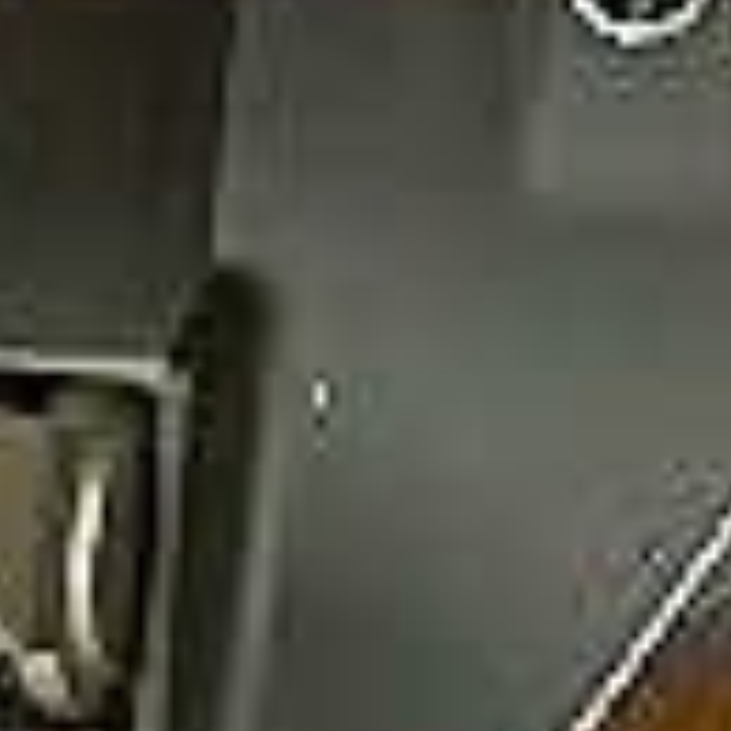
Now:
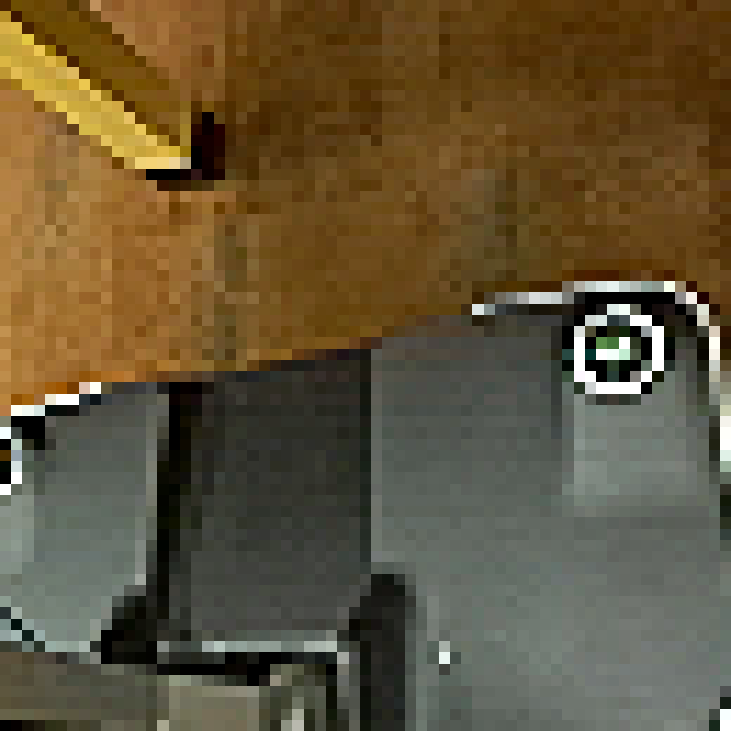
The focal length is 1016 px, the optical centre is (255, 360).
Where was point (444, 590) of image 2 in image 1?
[324, 305]
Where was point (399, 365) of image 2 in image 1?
out of view
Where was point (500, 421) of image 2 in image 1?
[440, 66]
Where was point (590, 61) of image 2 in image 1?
out of view
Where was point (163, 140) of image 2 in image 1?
out of view
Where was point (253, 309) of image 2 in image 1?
out of view
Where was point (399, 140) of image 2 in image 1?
out of view
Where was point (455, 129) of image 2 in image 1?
out of view
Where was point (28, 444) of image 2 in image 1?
out of view
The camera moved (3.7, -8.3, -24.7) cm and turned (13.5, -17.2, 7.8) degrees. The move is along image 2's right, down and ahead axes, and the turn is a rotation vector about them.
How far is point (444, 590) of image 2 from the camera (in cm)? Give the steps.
Match in image 1: (324, 305)
Lens distortion: small
Without the rotation = (324, 305) rotated by (-13.5, 17.2, -7.8) degrees = (659, 520)
Parallax in x = 659 - 444 = 215 px
Pixels from centre = 659 - 255 = 404 px
Depth = (focal length × move right - pixels from centre × move ahead) / parallax = (1016 × 3.7 - 404 × (-24.7)) / 215 = (3759.2 - (-9978.8)) / 215 = 13738 / 215 = 63.9 cm
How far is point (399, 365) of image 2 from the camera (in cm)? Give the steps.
Match in image 1: out of view, so can't triangulate
Depth ≈ 71.4 cm
